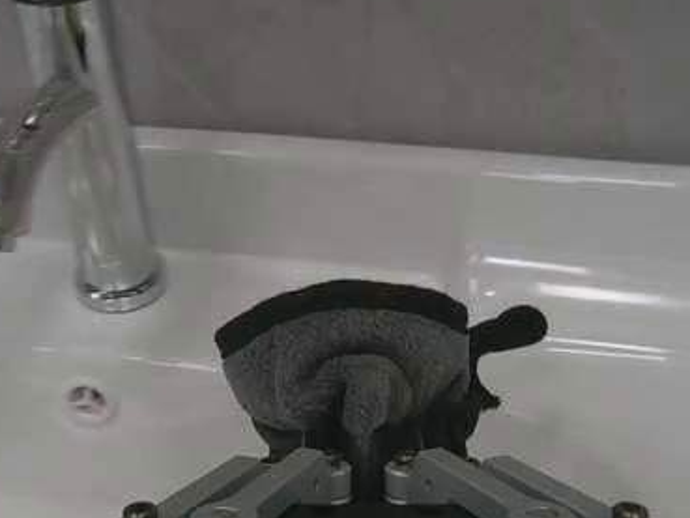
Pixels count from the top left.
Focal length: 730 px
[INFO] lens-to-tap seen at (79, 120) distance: 303 mm
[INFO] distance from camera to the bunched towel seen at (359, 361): 194 mm
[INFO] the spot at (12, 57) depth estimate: 400 mm
